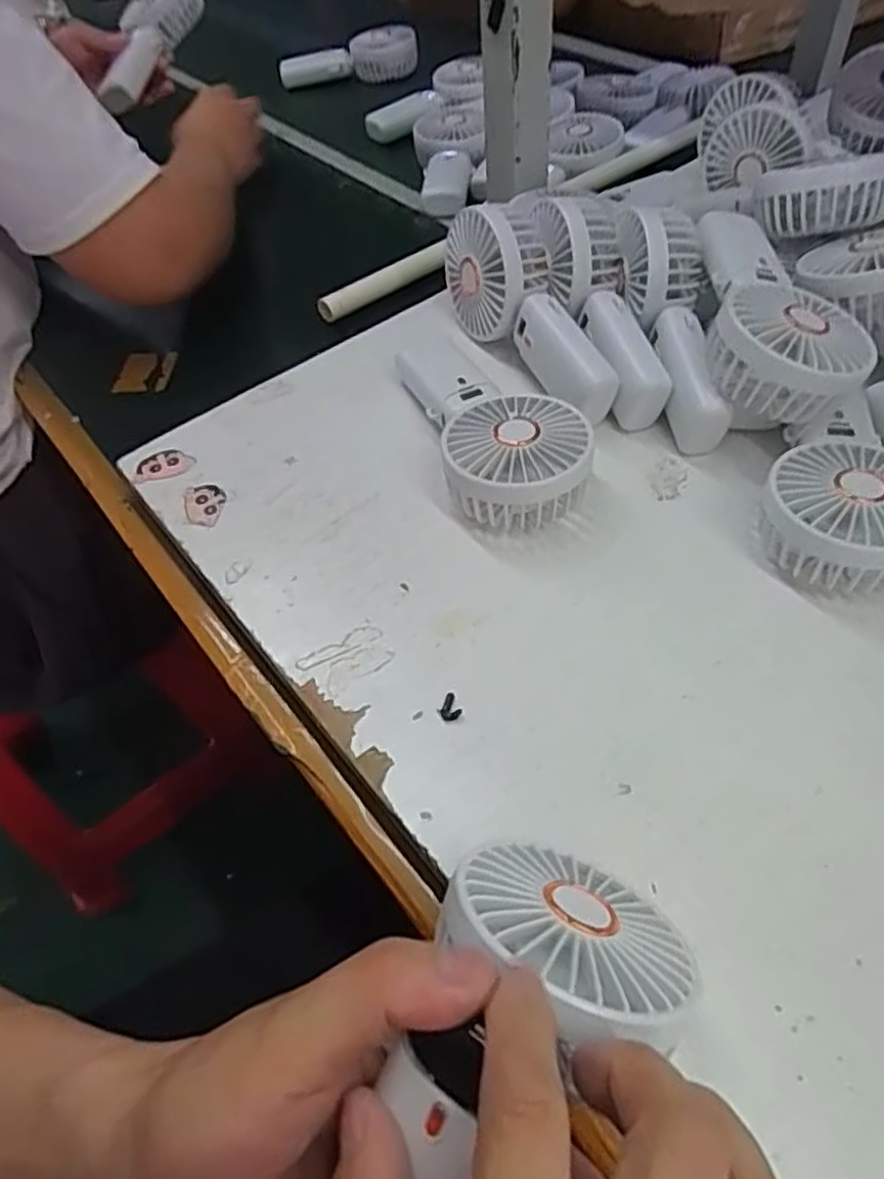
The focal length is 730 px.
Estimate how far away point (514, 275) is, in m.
0.468
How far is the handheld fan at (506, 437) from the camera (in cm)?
46.2
